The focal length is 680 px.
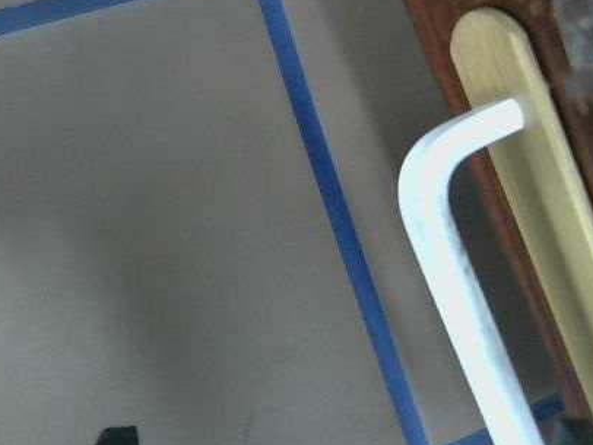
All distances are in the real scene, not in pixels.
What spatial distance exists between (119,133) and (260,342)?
0.11m

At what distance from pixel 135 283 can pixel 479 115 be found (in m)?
0.17

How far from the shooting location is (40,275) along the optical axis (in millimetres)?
272

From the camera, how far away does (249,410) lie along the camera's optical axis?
29.7 cm

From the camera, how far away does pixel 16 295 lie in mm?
270

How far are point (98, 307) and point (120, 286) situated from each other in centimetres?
1.2

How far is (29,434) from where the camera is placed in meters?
0.27

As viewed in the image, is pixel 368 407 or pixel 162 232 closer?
pixel 162 232

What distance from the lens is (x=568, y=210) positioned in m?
0.16

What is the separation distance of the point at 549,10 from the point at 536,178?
0.135 ft

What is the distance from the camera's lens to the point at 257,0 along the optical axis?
28.9cm

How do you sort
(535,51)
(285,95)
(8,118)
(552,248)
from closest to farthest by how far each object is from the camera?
(535,51)
(552,248)
(8,118)
(285,95)

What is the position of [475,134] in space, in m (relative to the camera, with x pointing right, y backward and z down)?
(0.040, -0.153, -0.020)

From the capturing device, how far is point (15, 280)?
0.884ft

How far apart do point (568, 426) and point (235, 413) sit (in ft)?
0.59

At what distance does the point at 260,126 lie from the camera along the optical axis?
0.29 meters

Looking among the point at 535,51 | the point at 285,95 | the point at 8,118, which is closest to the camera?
the point at 535,51

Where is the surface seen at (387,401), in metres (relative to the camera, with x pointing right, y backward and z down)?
(0.042, -0.313, 0.082)

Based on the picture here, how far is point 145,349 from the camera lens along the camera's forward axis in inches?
11.18

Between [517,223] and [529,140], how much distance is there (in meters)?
0.03

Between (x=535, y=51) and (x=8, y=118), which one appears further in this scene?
(x=8, y=118)

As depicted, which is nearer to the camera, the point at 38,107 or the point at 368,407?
the point at 38,107

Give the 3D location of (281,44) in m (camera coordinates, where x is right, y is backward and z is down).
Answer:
(-0.007, -0.292, -0.078)
